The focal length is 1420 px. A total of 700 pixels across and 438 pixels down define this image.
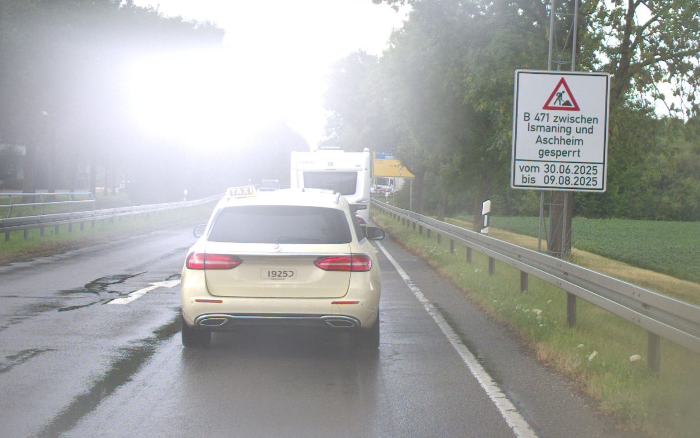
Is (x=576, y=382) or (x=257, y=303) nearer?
(x=576, y=382)

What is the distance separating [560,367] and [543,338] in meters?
1.69

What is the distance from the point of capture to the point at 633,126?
34.6 m

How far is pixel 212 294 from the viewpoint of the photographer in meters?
12.2

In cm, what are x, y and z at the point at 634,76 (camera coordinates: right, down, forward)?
(697, -346, 3468)

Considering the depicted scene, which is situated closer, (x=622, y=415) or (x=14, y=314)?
(x=622, y=415)

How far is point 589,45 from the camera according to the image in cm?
3688

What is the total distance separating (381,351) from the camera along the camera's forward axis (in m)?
12.9

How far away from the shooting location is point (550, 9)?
124ft

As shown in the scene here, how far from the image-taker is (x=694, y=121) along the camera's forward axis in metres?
33.6

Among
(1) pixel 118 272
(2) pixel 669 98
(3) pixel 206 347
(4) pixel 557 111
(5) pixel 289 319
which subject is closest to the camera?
(5) pixel 289 319

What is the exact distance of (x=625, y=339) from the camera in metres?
14.4

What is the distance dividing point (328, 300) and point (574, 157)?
18.4m

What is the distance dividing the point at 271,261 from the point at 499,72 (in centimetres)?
1991

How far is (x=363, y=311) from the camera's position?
12.2 meters

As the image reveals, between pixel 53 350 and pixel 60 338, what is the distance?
108cm

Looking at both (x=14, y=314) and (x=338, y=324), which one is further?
(x=14, y=314)

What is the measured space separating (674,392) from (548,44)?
80.3 ft

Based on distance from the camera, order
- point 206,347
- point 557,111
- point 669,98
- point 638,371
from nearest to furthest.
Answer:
point 638,371
point 206,347
point 557,111
point 669,98

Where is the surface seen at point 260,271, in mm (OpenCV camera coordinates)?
(-768, 448, 12227)

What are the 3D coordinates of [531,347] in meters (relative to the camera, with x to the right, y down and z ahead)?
(1.74, 1.22, 13.61)

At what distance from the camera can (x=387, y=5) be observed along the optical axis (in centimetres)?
3497

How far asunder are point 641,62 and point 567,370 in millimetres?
24064
